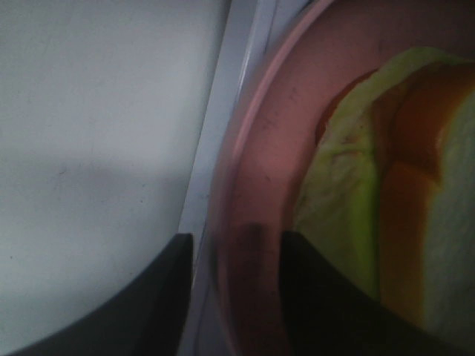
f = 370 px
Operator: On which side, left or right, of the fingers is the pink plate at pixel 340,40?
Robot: right
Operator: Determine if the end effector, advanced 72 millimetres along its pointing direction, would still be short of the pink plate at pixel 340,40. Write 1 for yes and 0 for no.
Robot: 0
